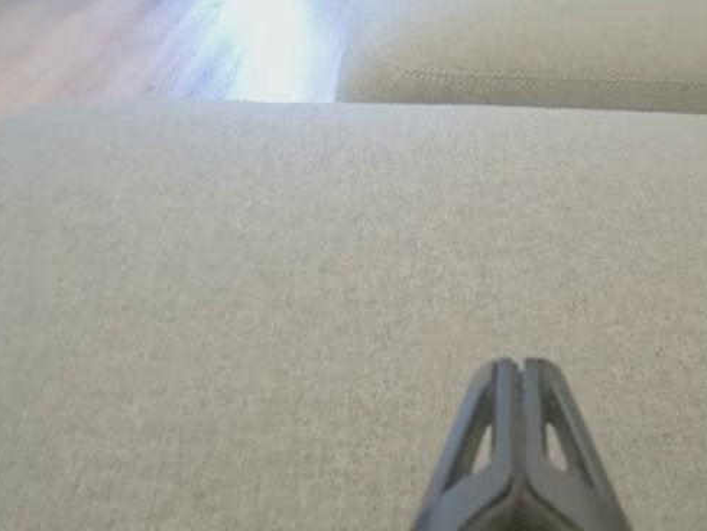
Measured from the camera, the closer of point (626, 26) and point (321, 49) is point (626, 26).
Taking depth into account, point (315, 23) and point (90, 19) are 52.0 centimetres apart.
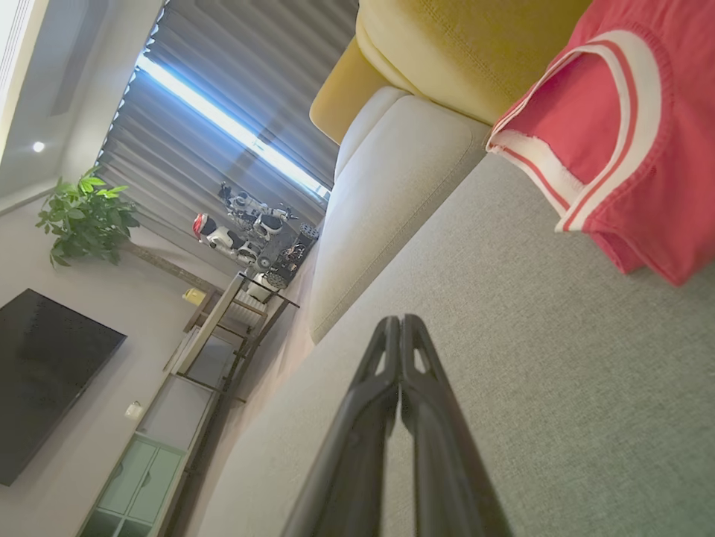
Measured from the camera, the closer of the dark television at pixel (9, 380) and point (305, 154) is the dark television at pixel (9, 380).
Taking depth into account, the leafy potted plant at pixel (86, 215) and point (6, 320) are 104.3 centimetres apart.
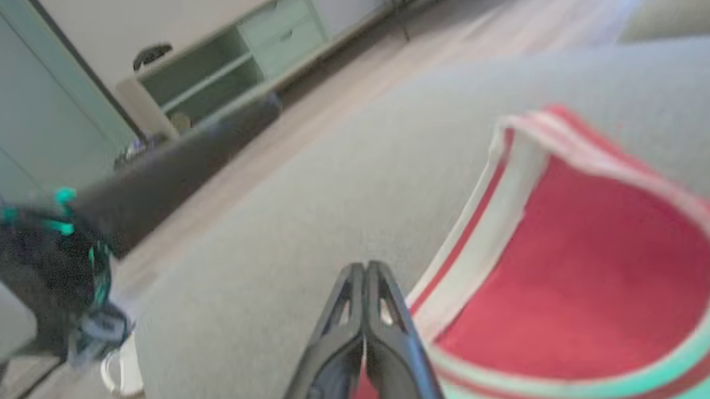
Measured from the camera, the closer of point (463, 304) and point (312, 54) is point (463, 304).
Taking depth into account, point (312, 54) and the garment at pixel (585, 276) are 234.5 centimetres apart.
